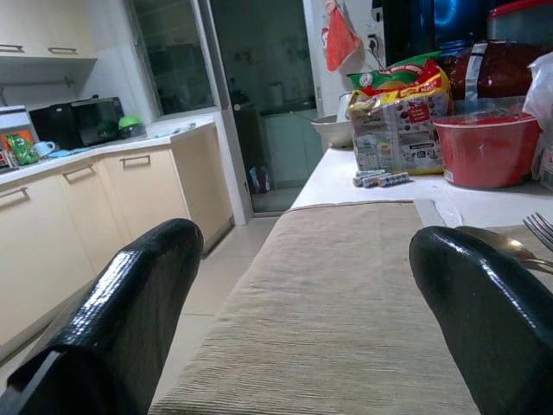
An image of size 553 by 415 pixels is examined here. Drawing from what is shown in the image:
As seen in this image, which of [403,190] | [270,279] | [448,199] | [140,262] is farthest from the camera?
[403,190]

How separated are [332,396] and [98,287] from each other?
0.165 m

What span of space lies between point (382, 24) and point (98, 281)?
0.719 meters

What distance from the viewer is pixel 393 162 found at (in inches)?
21.30

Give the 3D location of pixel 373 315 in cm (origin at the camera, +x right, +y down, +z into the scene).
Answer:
(6.6, 7.7, 24.5)

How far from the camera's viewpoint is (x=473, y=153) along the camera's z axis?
0.421 metres

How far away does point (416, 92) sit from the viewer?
19.92 inches

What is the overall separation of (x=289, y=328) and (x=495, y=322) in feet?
0.635

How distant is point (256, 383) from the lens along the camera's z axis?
0.673 feet

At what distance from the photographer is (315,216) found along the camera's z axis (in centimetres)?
44.0

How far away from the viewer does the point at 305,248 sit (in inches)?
14.18

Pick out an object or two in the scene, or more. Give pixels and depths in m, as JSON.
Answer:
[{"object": "fork", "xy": [541, 229], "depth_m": 0.315}]

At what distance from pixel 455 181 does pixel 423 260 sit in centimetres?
41.1

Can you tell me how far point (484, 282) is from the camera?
0.071 metres

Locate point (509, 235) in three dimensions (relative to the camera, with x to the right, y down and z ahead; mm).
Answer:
(209, 26, 315)

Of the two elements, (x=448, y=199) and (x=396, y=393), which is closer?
(x=396, y=393)

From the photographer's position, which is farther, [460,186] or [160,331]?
[460,186]

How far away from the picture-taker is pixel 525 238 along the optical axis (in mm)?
306
